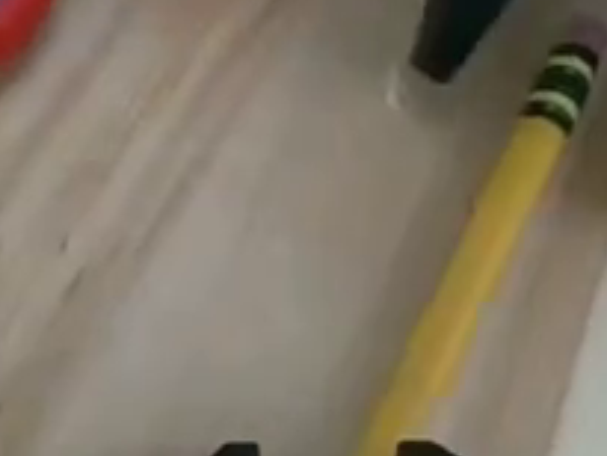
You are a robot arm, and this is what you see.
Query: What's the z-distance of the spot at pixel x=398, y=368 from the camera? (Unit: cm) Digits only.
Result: 12.0
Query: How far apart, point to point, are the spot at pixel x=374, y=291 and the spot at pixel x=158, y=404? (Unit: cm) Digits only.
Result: 3.2
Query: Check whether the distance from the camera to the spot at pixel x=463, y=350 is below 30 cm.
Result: Yes.
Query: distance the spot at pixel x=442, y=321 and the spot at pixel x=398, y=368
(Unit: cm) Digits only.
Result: 0.8
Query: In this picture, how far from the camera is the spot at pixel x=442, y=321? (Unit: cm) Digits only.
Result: 12.0
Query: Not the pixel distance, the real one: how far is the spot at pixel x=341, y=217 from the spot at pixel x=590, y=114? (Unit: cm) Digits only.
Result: 4.6
